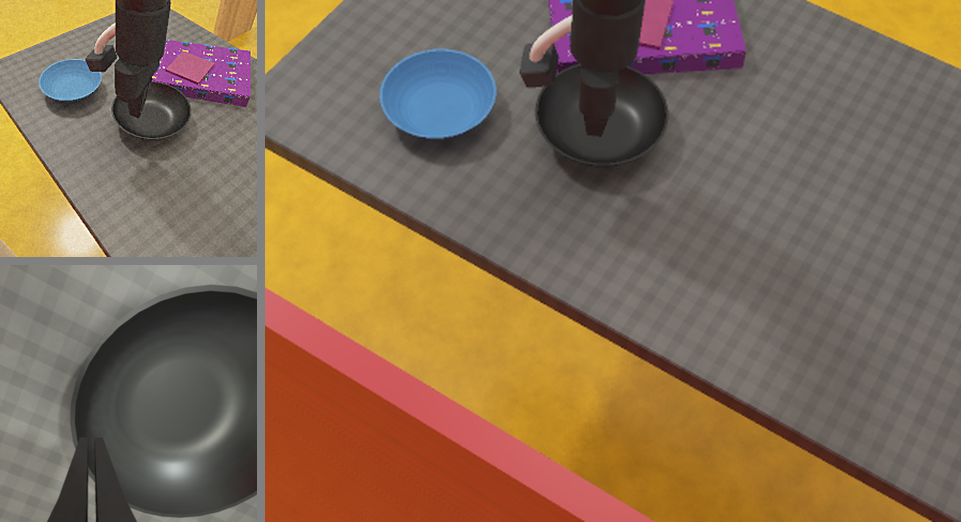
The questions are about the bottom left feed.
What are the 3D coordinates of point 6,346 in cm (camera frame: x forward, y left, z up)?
(14.8, 8.8, 3.4)

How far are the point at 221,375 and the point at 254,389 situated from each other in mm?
23

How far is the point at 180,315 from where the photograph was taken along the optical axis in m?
0.143

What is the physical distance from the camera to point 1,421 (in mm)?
163

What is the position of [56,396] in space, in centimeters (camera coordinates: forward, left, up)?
(16.5, 5.6, -0.3)

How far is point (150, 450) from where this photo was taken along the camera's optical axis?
0.186 m

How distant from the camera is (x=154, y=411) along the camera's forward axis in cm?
17.7

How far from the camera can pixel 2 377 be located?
15.4 centimetres

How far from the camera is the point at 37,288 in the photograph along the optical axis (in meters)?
0.141

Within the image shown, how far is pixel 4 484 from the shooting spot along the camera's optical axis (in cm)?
18.0

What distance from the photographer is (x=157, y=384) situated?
17.0 cm

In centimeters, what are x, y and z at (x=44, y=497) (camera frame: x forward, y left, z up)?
(19.0, 7.6, -9.5)

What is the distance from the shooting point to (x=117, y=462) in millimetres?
170
